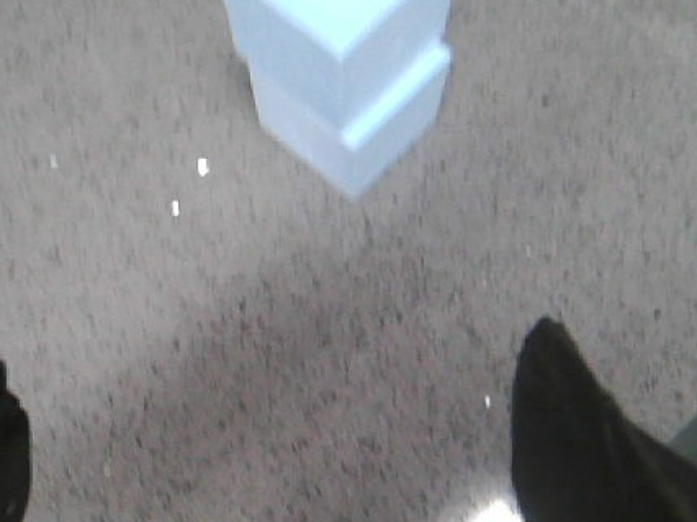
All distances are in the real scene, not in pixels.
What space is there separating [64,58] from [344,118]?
17.1cm

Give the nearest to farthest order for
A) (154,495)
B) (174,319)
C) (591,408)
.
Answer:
(591,408) < (154,495) < (174,319)

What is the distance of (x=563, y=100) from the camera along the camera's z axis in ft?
1.258

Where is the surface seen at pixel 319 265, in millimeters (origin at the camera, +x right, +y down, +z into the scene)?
(-13, 2, 358)

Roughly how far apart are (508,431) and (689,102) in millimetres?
175

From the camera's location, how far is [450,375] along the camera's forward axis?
34.4 centimetres

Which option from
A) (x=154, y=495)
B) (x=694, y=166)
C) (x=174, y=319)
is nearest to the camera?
(x=154, y=495)

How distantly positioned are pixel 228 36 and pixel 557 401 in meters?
0.333

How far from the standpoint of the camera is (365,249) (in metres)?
0.361

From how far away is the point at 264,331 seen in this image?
13.75 inches

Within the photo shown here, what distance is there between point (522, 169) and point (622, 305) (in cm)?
7.3

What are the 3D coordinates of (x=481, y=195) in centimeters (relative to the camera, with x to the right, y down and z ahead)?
(6.0, -3.0, 36.9)

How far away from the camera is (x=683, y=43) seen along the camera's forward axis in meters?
0.392

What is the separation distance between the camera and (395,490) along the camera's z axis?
12.98 inches

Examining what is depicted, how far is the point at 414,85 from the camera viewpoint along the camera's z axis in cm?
32.2

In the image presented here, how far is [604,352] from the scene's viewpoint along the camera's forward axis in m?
0.347

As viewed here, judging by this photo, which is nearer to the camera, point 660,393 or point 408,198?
point 660,393

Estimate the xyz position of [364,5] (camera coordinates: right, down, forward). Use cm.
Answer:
(0.5, -8.3, 26.2)

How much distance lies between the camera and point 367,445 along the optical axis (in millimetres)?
335

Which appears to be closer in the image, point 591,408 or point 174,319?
point 591,408

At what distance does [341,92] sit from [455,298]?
11.6 centimetres

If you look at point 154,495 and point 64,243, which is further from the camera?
point 64,243

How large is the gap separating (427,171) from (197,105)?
11.5cm
